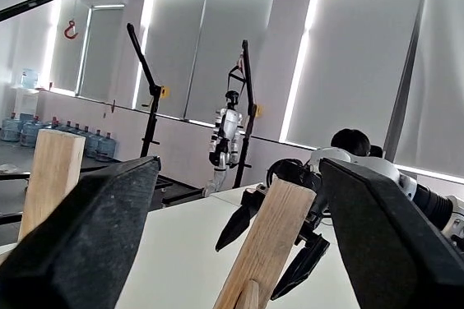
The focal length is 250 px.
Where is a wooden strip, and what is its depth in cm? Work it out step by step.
Position in the image: (266, 248)
Edges: (242, 248), (283, 267)
Size in pixels = sqrt((283 - 242)**2 + (267 - 248)**2) = 45 px
Real size ~ 3.1 cm
Distance = focal length * real size / size in pixels = 250 * 3.1 / 45 = 17.2 cm
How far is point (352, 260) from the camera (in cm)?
7.4
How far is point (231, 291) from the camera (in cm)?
17.3
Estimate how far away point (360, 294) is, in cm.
7.0
